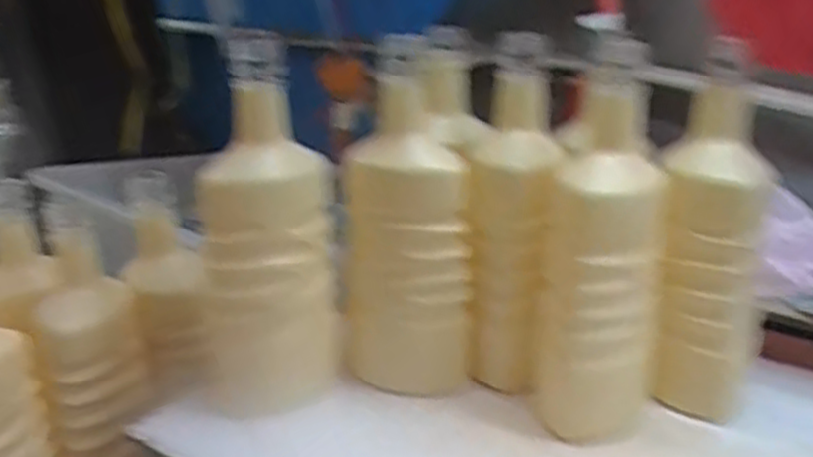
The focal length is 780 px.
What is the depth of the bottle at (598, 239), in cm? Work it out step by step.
Edges: (614, 33), (585, 442)
Physical size ≈ 26.3 cm
Size in the image = √((614 − 585)² + (442 − 33)²) = 410 px
Distance = focal length × physical size ÷ size in the image = 780 × 26.3 ÷ 410 = 50.0 cm
